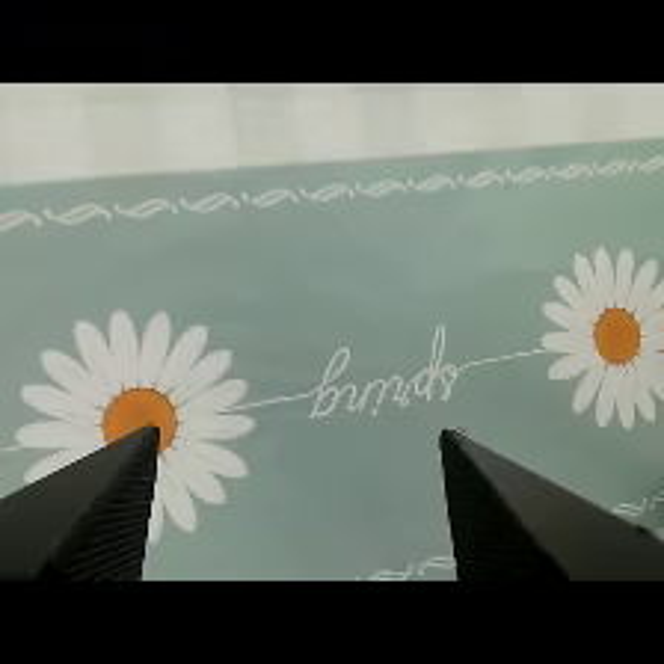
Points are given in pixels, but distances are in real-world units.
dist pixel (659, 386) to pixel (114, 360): 35.5 cm
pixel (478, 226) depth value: 44.1 cm
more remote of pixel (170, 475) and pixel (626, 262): Pixel (626, 262)
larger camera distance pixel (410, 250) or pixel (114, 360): Pixel (410, 250)
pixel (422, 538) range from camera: 41.3 cm
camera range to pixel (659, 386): 47.9 cm
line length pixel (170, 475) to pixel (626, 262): 32.9 cm
